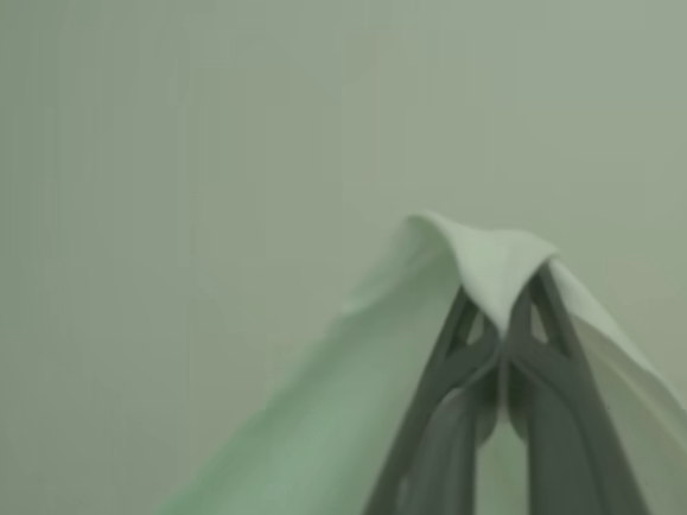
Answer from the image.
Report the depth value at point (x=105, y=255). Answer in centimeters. 39.7 centimeters
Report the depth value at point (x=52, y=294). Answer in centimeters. 41.0 centimeters
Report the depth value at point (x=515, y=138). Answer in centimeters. 39.9 centimeters
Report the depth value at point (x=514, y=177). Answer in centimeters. 40.1 centimeters
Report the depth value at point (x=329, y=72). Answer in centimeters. 40.3 centimeters
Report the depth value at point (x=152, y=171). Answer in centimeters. 40.0 centimeters
